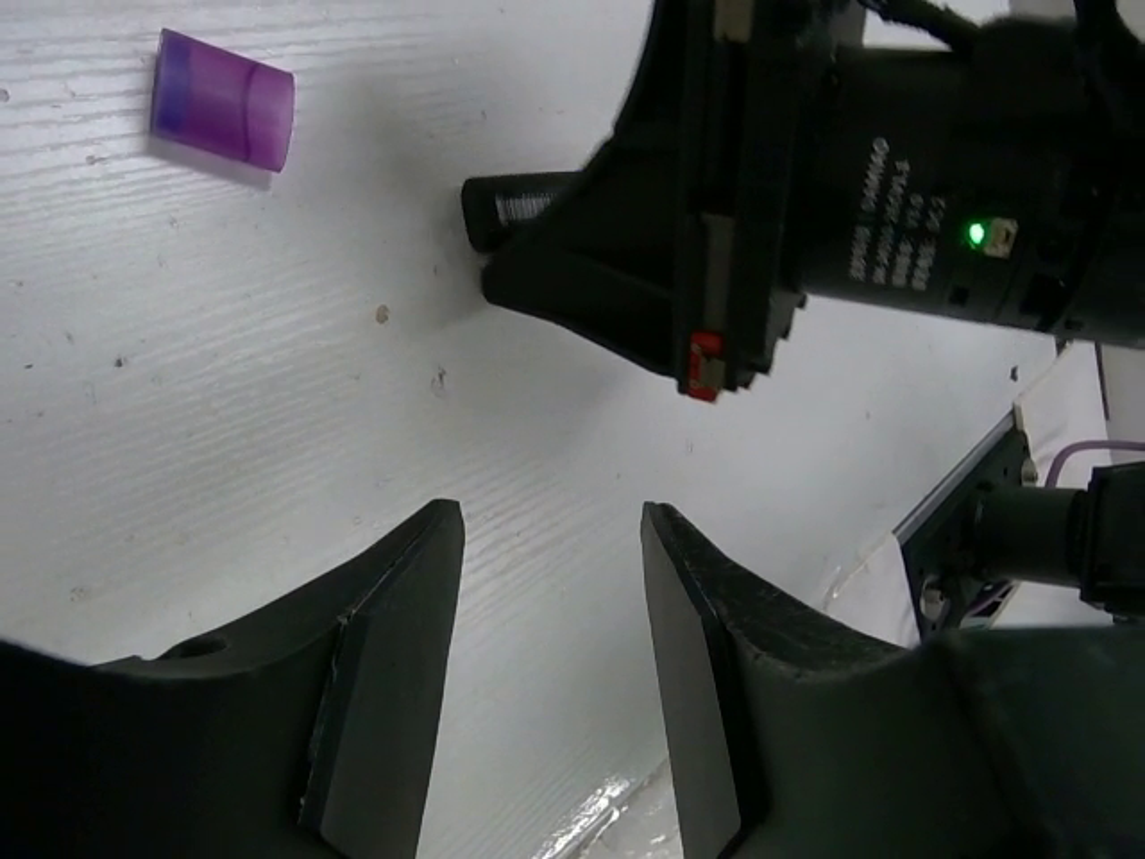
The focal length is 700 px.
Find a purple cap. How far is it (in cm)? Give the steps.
Pixel: (220, 102)
Endpoints: (206, 149), (236, 55)
Size in the image = sqrt((236 - 206)**2 + (149 - 55)**2) = 99 px
Physical size ~ 2.5 cm
Depth = focal length * physical size / size in the image = 700 * 2.5 / 99 = 17.7 cm
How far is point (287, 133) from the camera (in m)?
0.182
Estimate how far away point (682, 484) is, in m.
0.297
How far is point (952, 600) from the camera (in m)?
0.436
